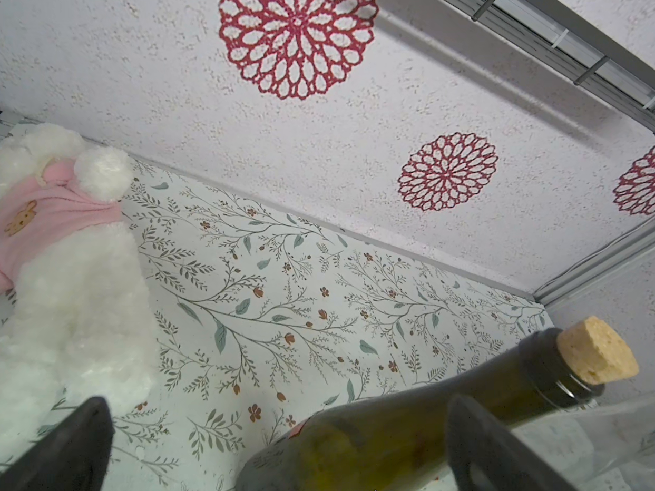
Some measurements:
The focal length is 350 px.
measured fingertip distance to the bottle seen at (366, 450) = 6.0 in
measured fingertip distance to the white plush toy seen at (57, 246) = 11.9 in
measured fingertip distance to the cork seen at (594, 352) = 4.8 in
